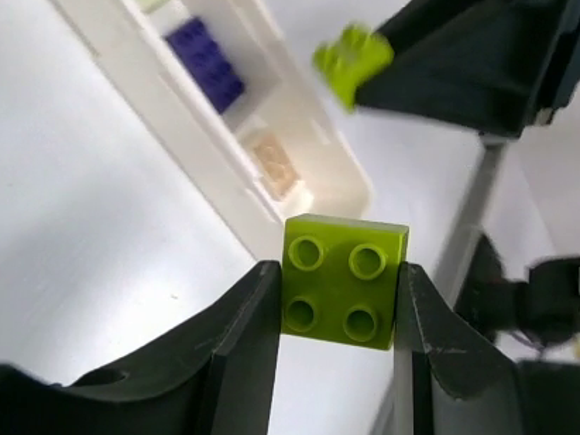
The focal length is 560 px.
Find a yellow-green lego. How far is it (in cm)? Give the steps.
Pixel: (340, 263)
Opposite edges: (332, 341), (348, 221)
Apparent span = √((348 − 332)² + (341 − 221)²) = 121 px
True span ≈ 3.2 cm
Distance = focal length × true span / apparent span = 560 × 3.2 / 121 = 14.8 cm
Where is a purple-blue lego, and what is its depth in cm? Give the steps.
Pixel: (194, 44)
Opposite edges: (182, 27), (233, 101)
Apparent span = √((233 − 182)² + (101 − 27)²) = 90 px
True span ≈ 6.0 cm
Distance = focal length × true span / apparent span = 560 × 6.0 / 90 = 37.3 cm
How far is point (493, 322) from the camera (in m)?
0.650
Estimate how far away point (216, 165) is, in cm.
35.2
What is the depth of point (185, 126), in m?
0.338
